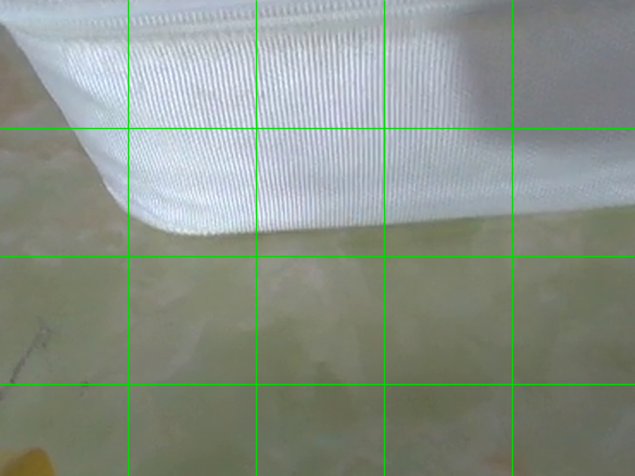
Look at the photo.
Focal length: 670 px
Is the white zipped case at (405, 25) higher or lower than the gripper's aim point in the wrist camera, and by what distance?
Looks like 1.8 inches up.

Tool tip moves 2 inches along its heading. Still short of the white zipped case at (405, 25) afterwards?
yes

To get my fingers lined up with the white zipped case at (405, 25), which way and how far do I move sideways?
0.2 inches right.

